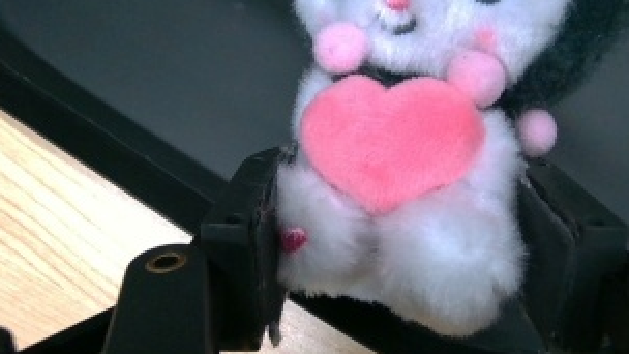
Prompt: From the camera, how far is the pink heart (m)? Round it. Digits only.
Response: 0.08

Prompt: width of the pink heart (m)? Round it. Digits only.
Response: 0.03

